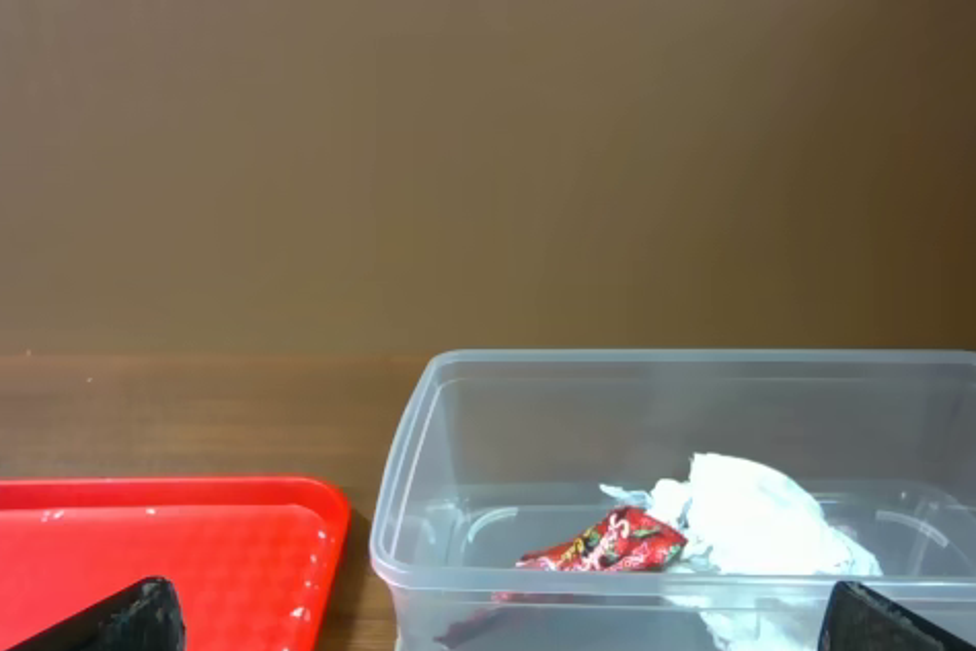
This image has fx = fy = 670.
Report fingertip-to-white tissue at 746,516 range.
A. 12 cm B. 25 cm C. 6 cm
=> B. 25 cm
How far away from the viewer does the red snack wrapper at 627,543 sit?
A. 35 cm B. 67 cm
=> A. 35 cm
Quick one: lateral offset from the jaws to the red snack wrapper at 627,543?
A. 7 cm to the right B. 7 cm to the left
=> A. 7 cm to the right
